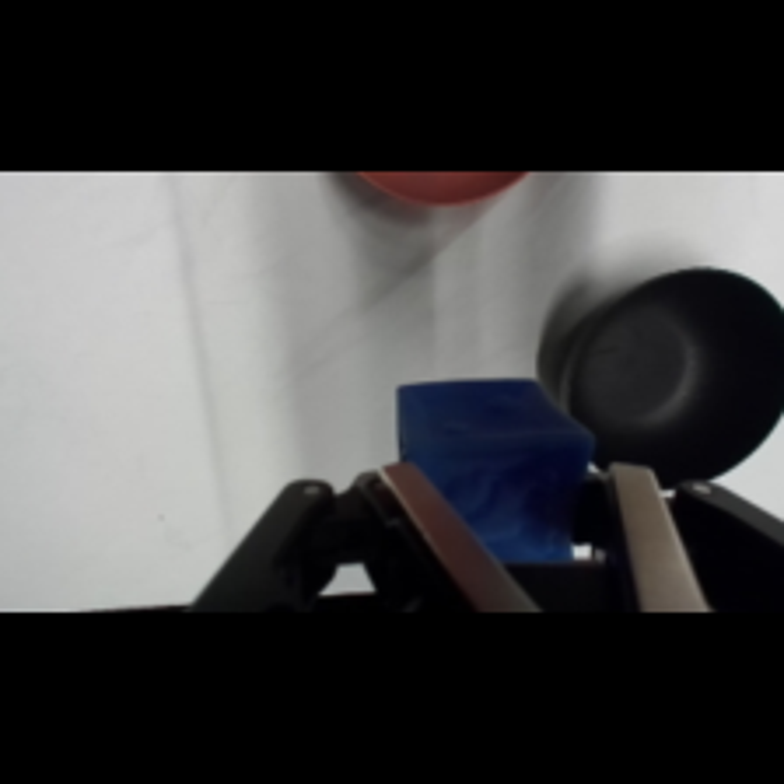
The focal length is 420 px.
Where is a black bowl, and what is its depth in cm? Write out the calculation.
Pixel: (680, 376)
Edge pixels: (629, 295), (738, 462)
Size in pixels = √((738 − 629)² + (462 − 295)²) = 199 px
Physical size ≈ 16.9 cm
Distance from the camera = focal length × physical size ÷ size in pixels = 420 × 16.9 ÷ 199 = 35.7 cm
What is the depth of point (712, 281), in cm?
31.5
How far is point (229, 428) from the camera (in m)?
0.385
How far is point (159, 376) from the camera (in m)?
0.369
